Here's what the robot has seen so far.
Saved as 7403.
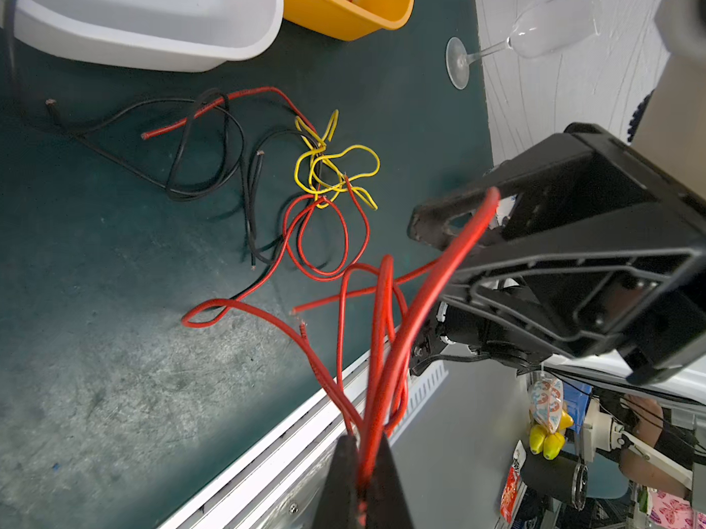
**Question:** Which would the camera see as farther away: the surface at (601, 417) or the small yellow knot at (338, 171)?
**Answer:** the surface at (601, 417)

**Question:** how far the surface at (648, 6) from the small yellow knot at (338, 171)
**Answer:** around 504 millimeters

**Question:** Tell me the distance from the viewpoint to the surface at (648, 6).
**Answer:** around 465 millimeters

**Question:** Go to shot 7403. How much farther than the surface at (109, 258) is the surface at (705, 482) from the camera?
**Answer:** around 394 millimeters

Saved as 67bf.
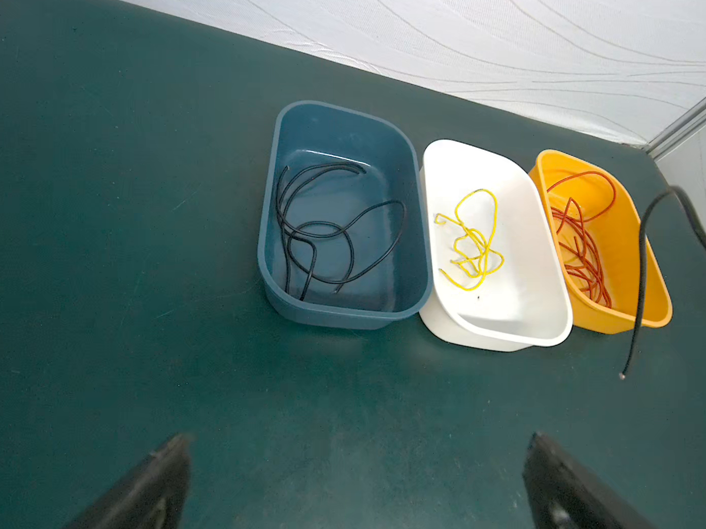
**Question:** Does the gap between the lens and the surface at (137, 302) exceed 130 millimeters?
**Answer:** yes

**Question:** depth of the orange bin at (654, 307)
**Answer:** around 424 millimeters

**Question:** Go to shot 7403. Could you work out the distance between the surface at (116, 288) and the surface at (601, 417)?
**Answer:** around 1429 millimeters

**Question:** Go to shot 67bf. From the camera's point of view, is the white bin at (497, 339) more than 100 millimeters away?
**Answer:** yes

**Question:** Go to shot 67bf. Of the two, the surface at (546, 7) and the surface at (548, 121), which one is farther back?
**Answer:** the surface at (548, 121)

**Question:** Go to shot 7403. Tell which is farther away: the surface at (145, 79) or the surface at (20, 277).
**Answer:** the surface at (145, 79)

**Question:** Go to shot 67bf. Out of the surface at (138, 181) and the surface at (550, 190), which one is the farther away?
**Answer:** the surface at (550, 190)

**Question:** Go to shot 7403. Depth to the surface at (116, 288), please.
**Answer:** around 219 millimeters

